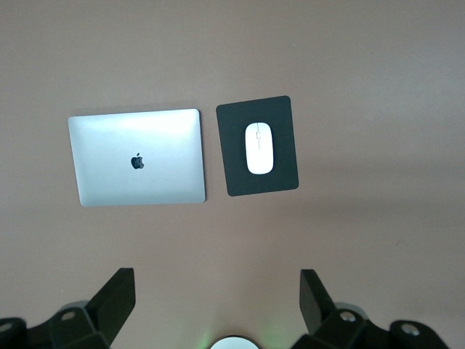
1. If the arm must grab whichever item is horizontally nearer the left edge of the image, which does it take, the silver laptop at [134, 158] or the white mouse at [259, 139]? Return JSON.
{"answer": "the silver laptop"}
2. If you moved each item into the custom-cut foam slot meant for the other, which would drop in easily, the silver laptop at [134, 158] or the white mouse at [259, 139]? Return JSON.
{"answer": "the white mouse"}
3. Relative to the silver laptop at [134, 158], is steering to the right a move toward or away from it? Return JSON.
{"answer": "away from"}
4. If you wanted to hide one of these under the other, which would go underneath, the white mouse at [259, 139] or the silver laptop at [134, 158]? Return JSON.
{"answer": "the white mouse"}
